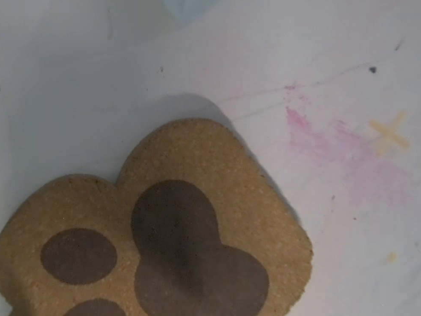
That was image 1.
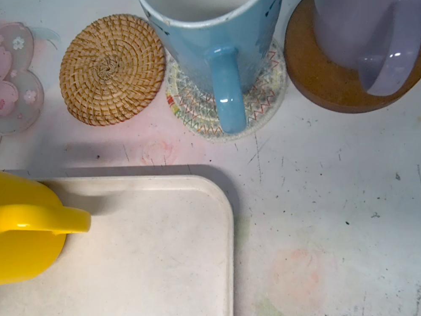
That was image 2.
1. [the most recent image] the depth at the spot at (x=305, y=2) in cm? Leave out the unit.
26.0
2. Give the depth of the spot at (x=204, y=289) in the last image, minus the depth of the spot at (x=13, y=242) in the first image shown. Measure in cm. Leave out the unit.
13.6
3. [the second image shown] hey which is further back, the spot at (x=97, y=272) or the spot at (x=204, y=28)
spot at (x=97, y=272)
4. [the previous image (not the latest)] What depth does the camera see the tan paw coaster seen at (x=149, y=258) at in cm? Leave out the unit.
10.5
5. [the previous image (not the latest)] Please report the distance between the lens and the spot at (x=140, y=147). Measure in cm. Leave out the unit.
9.7
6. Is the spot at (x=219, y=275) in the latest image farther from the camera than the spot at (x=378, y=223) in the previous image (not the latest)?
Yes.
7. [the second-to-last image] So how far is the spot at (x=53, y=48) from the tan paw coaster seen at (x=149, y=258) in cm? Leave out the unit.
7.6
